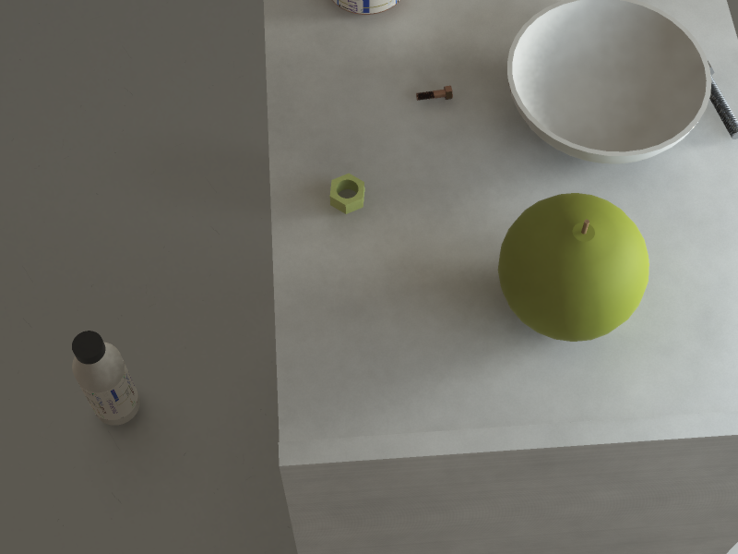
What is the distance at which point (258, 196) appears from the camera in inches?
54.42

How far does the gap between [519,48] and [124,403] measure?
0.670 m

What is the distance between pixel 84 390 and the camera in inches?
46.14

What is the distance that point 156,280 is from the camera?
1.329m

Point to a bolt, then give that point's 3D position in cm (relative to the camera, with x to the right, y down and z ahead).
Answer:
(436, 94), at (4.2, -11.2, 71.4)

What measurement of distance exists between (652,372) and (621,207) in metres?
0.106

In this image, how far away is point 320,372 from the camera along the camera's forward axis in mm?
631

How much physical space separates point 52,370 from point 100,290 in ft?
0.353

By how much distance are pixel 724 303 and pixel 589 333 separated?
3.88 inches

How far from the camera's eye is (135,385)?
4.154 feet

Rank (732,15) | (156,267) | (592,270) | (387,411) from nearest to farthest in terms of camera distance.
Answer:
(592,270) < (387,411) < (156,267) < (732,15)

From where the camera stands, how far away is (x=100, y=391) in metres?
1.163

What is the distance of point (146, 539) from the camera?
1.184 m

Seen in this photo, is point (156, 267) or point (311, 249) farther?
point (156, 267)

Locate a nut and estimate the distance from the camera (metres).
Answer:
[343,185], 0.683 metres

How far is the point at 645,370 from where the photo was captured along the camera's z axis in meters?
0.631

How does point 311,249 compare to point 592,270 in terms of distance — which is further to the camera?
point 311,249

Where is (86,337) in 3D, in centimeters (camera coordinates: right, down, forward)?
(-27.4, 5.9, 113.0)

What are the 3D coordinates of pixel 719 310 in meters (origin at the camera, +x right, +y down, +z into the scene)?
(0.195, 0.019, 0.648)
